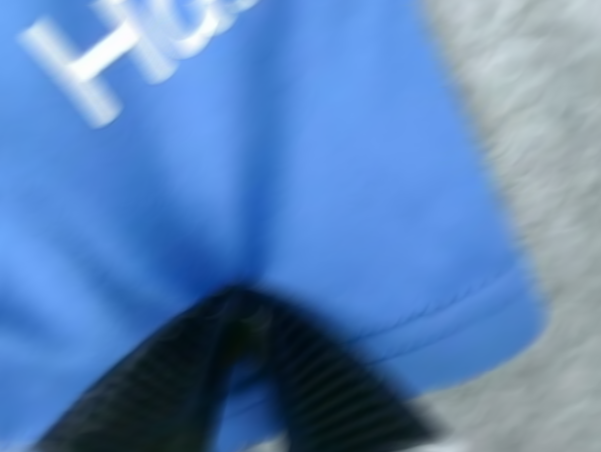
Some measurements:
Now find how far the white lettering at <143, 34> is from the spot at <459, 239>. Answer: They're about 7 cm apart.
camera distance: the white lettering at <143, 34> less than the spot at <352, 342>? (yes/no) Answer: yes
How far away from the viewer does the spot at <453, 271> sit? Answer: 11 cm or so.
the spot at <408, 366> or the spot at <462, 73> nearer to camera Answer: That would be the spot at <462, 73>.
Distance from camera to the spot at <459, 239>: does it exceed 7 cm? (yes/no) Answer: yes
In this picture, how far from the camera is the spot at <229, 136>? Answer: Roughly 10 cm.
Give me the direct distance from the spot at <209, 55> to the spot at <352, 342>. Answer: I get 7 cm.
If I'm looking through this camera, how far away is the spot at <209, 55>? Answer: Roughly 9 cm from the viewpoint.
